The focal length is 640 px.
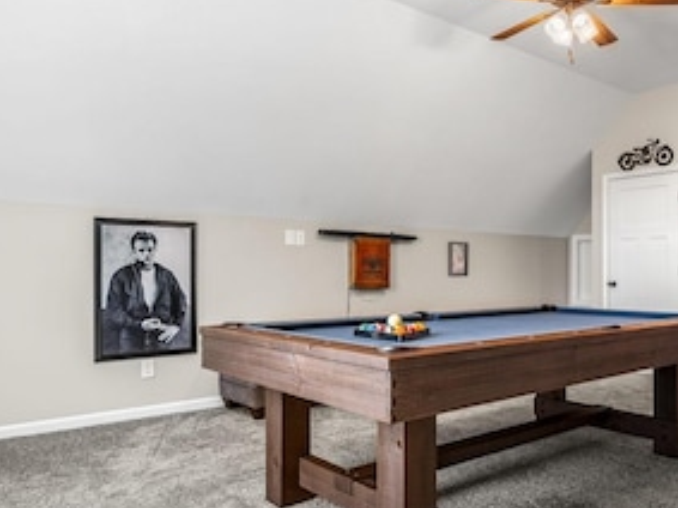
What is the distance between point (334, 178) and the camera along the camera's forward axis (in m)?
5.32

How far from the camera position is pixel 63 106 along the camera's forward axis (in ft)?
13.6

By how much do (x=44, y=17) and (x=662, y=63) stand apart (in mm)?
4505

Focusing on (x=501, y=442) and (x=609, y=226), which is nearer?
(x=501, y=442)

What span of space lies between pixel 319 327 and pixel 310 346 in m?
1.04

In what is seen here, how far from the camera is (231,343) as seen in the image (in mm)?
2884

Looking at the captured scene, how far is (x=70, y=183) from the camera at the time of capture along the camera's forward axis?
4.51 meters

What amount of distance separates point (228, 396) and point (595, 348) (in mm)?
3065

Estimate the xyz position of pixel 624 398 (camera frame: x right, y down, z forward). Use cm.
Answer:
(230, 117, 481)

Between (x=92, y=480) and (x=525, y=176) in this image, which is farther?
(x=525, y=176)

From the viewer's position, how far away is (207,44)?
13.4 ft

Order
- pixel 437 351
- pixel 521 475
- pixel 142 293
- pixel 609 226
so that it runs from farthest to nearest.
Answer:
pixel 609 226
pixel 142 293
pixel 521 475
pixel 437 351

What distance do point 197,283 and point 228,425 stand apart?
43.6 inches

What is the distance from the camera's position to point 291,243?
215 inches

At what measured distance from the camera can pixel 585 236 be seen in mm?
7360

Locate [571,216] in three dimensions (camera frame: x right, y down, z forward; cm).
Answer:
(278, -44, 723)

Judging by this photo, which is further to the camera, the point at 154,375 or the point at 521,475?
the point at 154,375

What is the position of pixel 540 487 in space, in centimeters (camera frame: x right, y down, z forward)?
(96, 111, 289)

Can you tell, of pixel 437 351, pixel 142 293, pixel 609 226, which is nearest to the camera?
pixel 437 351

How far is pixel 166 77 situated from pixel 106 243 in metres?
1.23

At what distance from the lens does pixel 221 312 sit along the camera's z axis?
5.10 metres

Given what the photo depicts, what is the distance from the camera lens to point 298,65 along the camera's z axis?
440cm

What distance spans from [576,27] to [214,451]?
311cm
